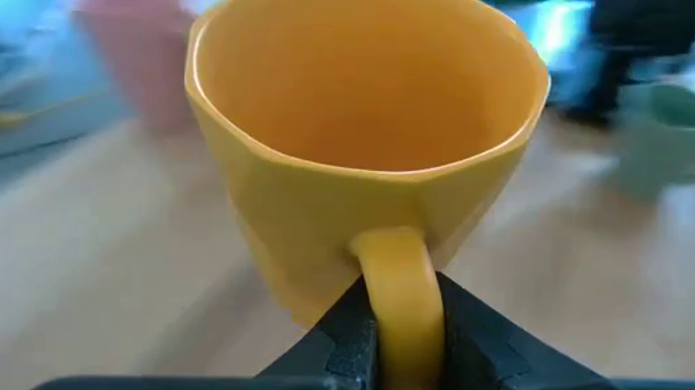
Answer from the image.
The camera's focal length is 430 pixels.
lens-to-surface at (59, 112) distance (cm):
229.3
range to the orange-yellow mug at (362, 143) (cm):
16.2
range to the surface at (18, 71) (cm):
266.5
